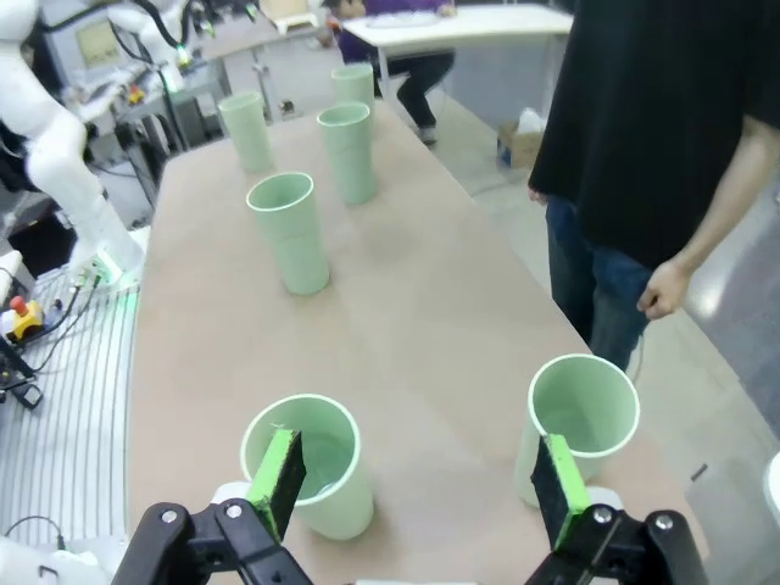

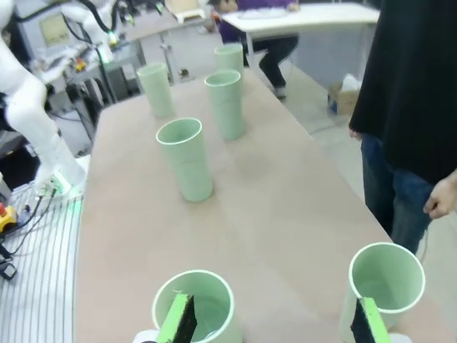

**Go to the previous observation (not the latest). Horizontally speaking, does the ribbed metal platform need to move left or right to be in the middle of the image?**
right

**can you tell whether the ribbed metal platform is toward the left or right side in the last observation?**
left

